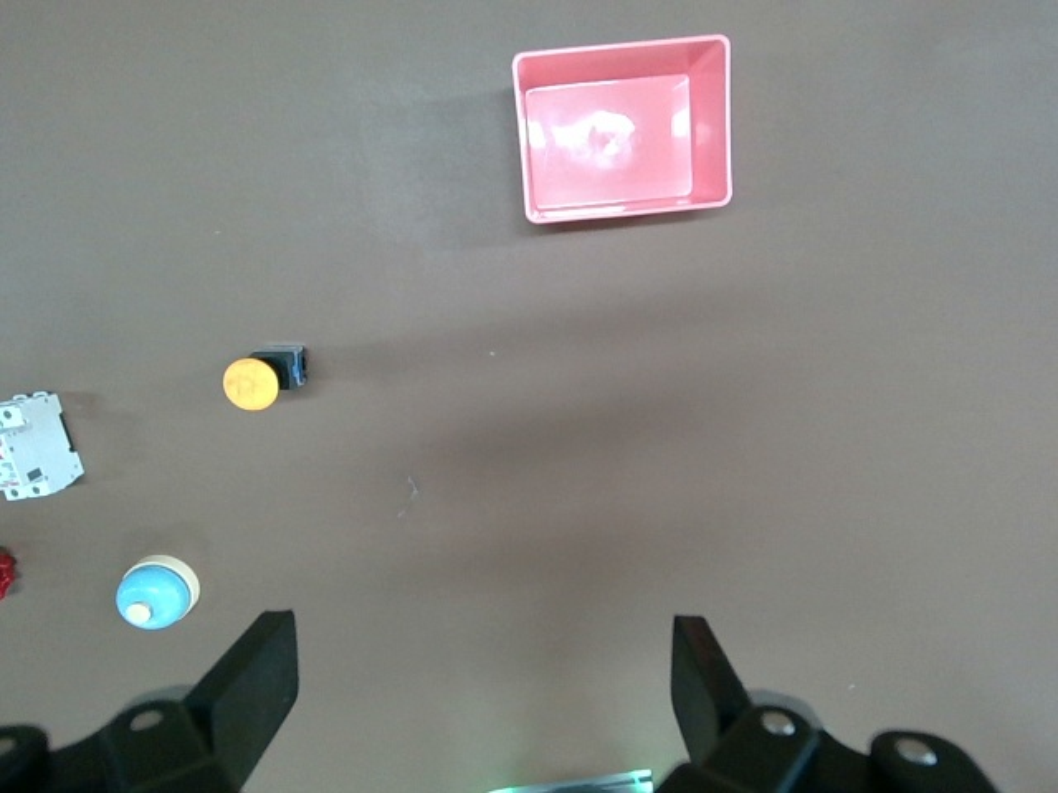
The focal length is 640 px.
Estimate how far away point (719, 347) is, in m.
0.55
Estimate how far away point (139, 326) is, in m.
0.52
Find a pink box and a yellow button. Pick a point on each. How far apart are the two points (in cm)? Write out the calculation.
Pink box: pixel (622, 123), depth ≈ 49.2 cm
Yellow button: pixel (252, 380), depth ≈ 46.1 cm
Difference across the image ≈ 33.8 cm
Depth difference = 49.2 - 46.1 = 3.1 cm
Straight-line distance = sqrt(difference across the image^2 + depth difference^2) = sqrt(33.8^2 + 3.1^2) = 33.9 cm
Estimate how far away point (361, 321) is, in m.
0.53
